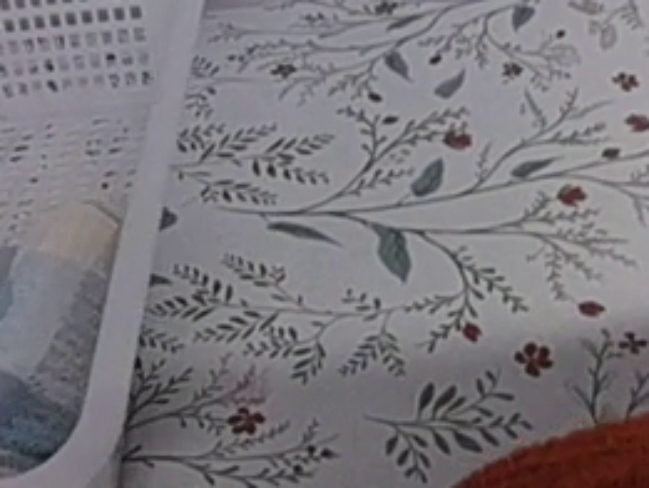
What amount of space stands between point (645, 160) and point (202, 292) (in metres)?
0.24

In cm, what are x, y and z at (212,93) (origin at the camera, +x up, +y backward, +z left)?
(9.2, -51.7, 7.0)

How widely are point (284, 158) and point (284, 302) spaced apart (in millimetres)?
102

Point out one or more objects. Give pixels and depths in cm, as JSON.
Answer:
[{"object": "checked towel", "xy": [23, 324], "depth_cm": 32.4}]

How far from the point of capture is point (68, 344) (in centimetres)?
32.8

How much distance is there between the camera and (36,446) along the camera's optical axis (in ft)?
0.98

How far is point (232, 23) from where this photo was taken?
56.9 cm

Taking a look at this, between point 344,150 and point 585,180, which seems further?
point 344,150

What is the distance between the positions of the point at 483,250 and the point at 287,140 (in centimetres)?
13.5

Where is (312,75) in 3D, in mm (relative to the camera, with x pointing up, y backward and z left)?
(103, -516, 8)

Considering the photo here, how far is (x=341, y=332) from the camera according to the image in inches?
15.14

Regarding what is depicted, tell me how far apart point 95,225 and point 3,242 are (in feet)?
0.36

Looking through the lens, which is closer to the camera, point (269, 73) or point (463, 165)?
point (463, 165)

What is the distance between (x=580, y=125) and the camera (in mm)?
462

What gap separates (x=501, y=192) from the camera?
433mm

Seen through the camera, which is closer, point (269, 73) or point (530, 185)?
point (530, 185)

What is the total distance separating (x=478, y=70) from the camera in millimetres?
505

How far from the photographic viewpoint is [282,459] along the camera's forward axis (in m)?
0.34
